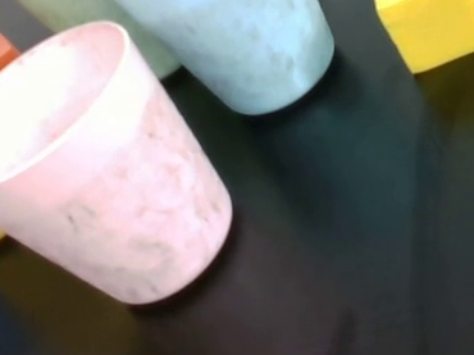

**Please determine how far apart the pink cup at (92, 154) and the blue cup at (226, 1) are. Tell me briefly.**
Around 87 mm, point to point.

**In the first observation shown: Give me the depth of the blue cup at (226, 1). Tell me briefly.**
Estimated at 300 mm.

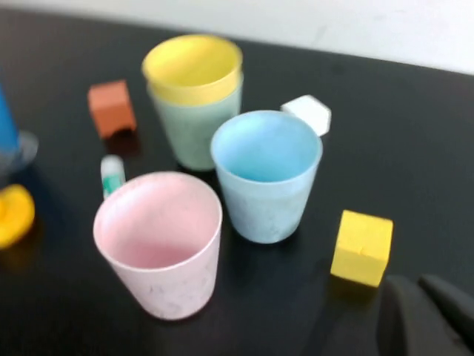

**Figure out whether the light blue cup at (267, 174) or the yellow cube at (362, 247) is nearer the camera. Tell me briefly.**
The yellow cube, by the look of it.

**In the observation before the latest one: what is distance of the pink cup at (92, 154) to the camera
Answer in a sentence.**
I'd estimate 241 mm.

